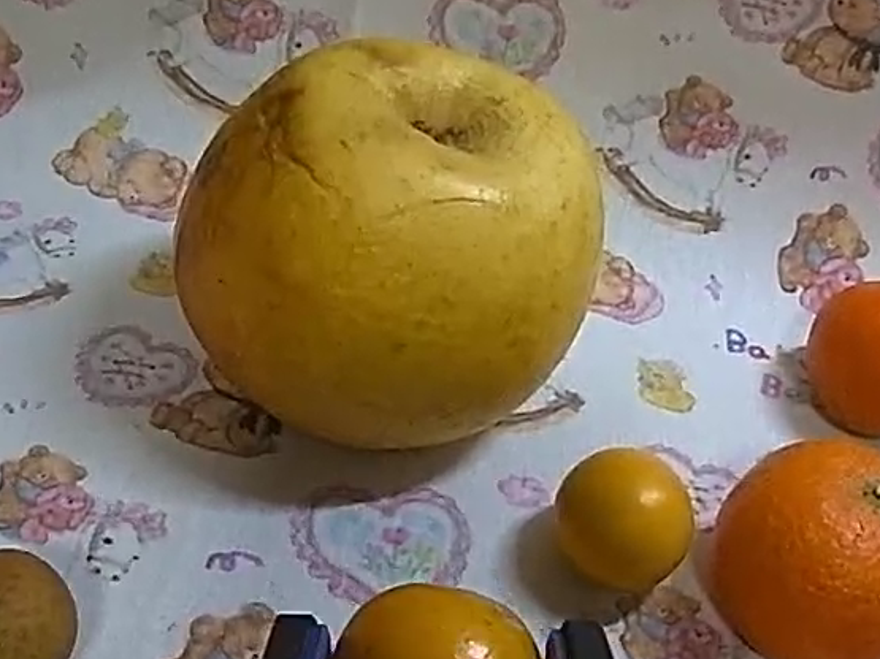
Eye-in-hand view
1. If the small orange fruit near column 831, row 555 were stacked directly on top of the big yellow apple near column 392, row 219, which way would the small orange fruit near column 831, row 555 have to shift sideways in the image: right or left?
left
2. When the small orange fruit near column 831, row 555 is spotted before the big yellow apple near column 392, row 219 during a straight side-to-side glance across the photo, toward which side, right or left, is the glance moving?
left
3. With only a small cloth at hand, which would be easier to cover completely, the big yellow apple near column 392, row 219 or the small orange fruit near column 831, row 555?
the small orange fruit
